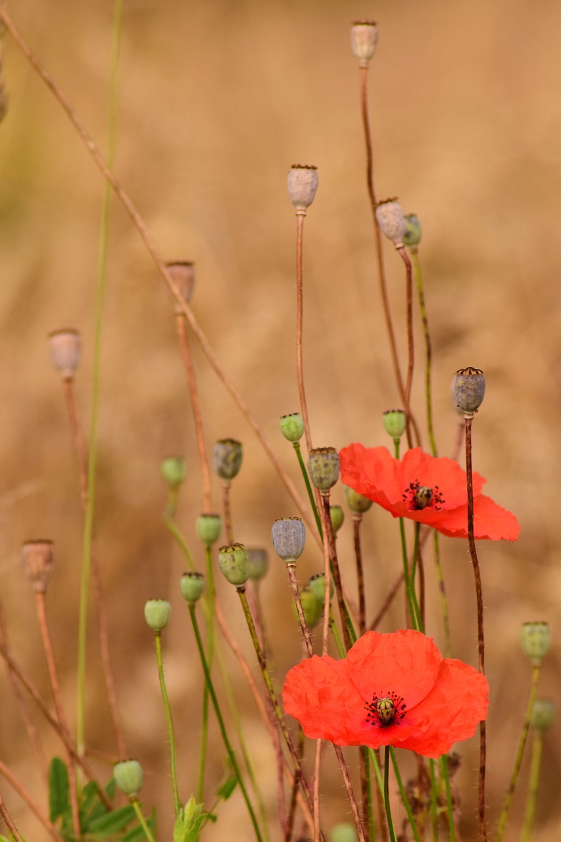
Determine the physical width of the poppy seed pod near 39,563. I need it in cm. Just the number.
1.1
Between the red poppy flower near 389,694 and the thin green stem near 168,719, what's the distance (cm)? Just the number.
6.7
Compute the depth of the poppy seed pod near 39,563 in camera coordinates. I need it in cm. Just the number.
48.9
